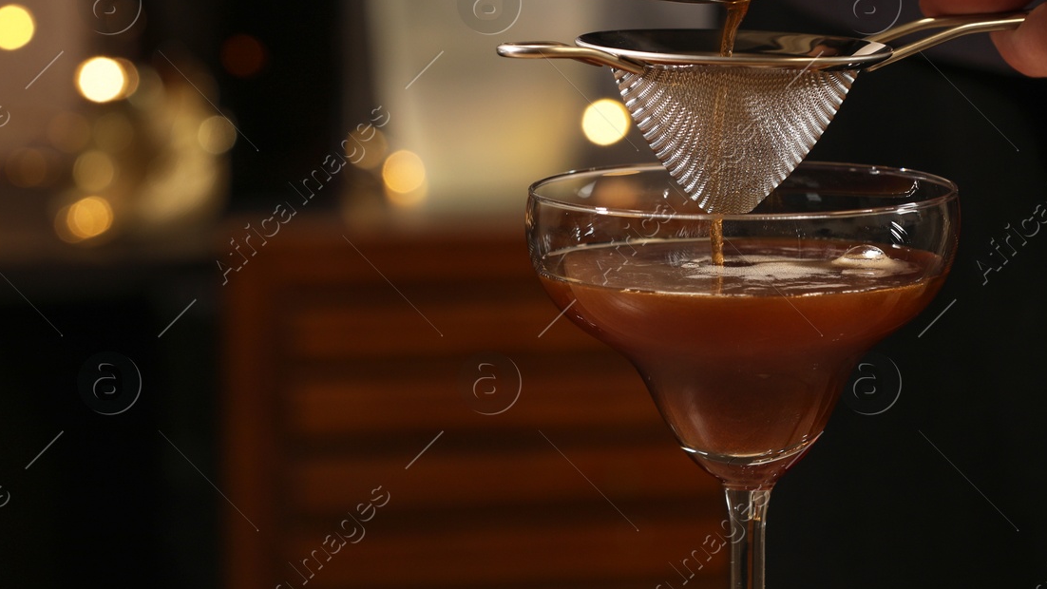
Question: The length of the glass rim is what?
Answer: 111 millimetres.

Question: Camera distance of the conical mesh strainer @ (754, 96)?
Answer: 560 millimetres.

